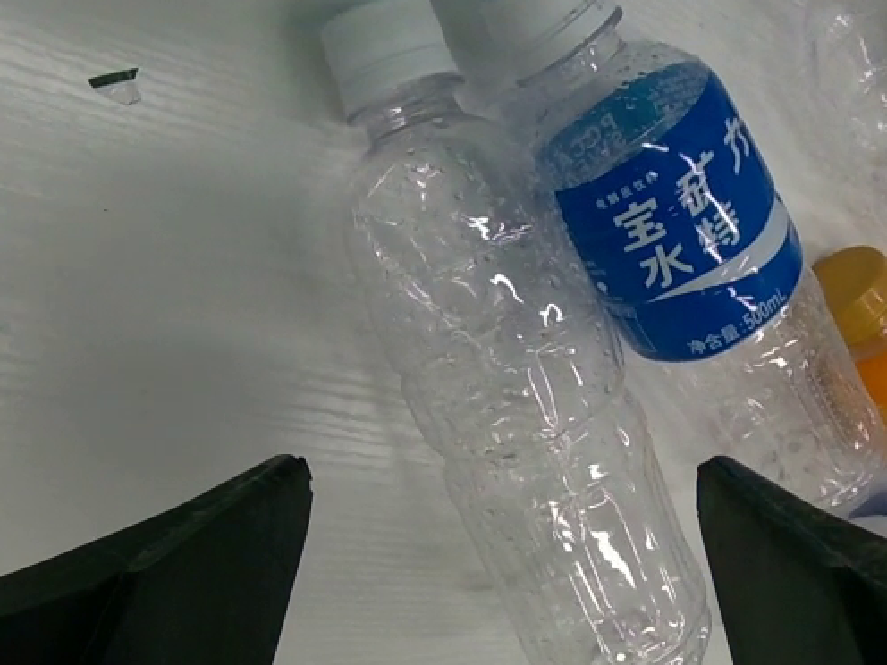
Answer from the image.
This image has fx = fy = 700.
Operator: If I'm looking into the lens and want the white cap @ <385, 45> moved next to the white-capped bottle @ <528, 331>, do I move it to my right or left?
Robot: left
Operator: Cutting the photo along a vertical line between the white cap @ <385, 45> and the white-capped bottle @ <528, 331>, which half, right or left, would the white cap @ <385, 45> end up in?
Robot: left
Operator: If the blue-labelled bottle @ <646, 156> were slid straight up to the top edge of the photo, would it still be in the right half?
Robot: yes
